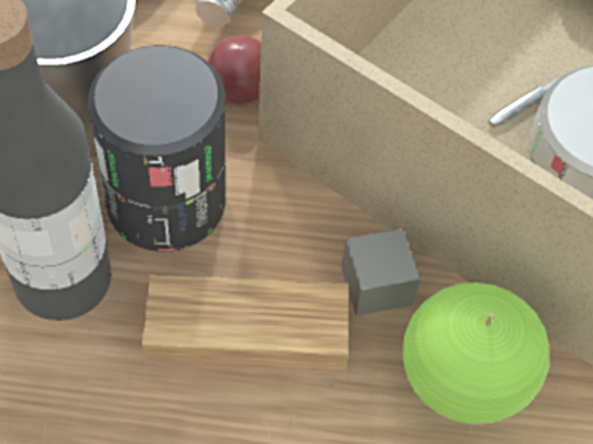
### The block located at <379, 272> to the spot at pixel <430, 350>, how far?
roughly 2.6 in

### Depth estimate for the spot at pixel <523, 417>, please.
roughly 25.3 in

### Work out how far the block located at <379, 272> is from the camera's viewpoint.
roughly 25.5 in

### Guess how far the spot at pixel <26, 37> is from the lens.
roughly 18.9 in

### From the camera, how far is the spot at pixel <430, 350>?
roughly 23.5 in

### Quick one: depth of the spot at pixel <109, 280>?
roughly 26.3 in

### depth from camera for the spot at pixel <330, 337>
roughly 25.0 in

